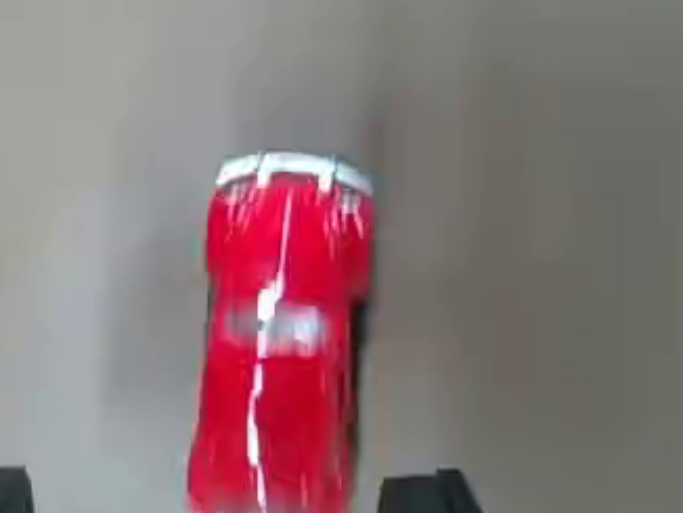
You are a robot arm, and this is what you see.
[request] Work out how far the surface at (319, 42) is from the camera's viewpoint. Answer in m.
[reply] about 0.236 m
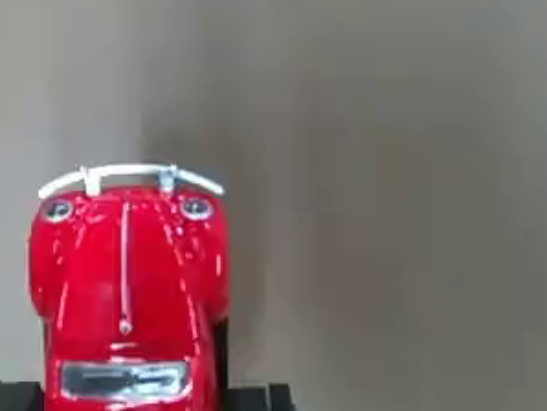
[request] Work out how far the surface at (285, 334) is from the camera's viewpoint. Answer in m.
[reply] about 0.279 m
